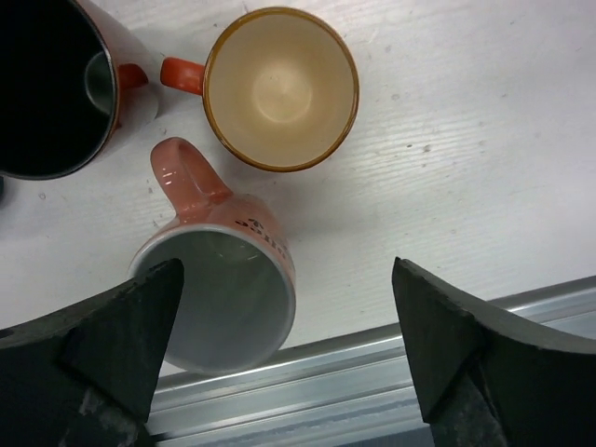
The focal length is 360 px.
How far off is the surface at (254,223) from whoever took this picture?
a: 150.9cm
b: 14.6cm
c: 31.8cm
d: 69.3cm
b

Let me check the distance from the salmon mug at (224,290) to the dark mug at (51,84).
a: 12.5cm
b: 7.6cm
a

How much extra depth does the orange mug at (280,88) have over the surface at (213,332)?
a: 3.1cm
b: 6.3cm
a

